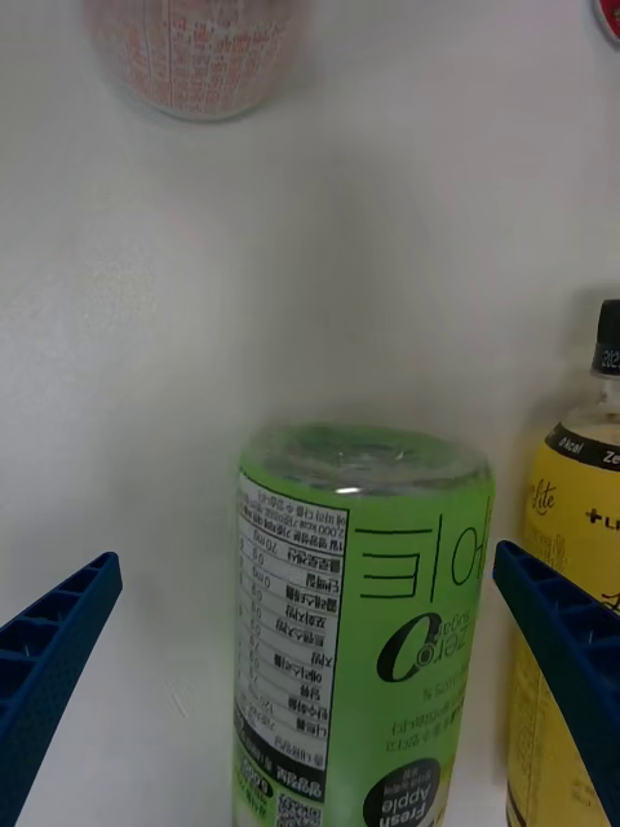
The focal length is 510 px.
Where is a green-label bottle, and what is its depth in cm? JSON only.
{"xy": [355, 620], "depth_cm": 10.4}
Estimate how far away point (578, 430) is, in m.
0.148
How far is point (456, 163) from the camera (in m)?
0.150
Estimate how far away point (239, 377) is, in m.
0.149
